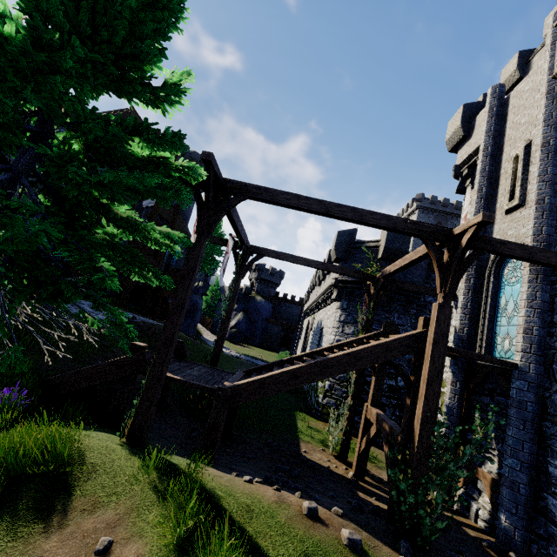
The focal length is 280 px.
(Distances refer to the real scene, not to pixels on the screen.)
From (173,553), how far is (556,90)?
14966mm

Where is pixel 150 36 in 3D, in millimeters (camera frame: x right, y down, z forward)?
(-1718, -3243, 3727)

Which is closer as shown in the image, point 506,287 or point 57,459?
point 57,459

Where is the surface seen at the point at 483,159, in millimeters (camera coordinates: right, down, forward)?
(8682, -5032, 11797)

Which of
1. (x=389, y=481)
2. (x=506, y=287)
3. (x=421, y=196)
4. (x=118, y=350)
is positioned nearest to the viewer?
(x=389, y=481)

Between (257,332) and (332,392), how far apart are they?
40.1m

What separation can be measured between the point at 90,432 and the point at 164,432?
9.68ft

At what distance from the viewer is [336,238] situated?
1802 centimetres

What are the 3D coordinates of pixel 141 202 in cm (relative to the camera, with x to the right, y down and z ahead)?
(-1450, -805, 2945)

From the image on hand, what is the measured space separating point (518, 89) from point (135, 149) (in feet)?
49.8

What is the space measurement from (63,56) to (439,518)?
12664 mm

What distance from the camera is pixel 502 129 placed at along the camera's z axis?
11812 mm

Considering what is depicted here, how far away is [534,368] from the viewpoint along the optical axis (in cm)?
730

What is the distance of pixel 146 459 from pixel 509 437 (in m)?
8.80

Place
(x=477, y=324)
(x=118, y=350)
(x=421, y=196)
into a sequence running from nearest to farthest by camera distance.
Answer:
(x=477, y=324), (x=118, y=350), (x=421, y=196)

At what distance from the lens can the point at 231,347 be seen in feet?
139

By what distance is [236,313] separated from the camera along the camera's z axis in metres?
57.1

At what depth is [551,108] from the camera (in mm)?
8805

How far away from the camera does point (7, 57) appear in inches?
115

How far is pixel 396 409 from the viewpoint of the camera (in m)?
14.8

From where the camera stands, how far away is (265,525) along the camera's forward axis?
441 cm

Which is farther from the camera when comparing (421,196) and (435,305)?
(421,196)

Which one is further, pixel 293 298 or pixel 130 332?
pixel 293 298
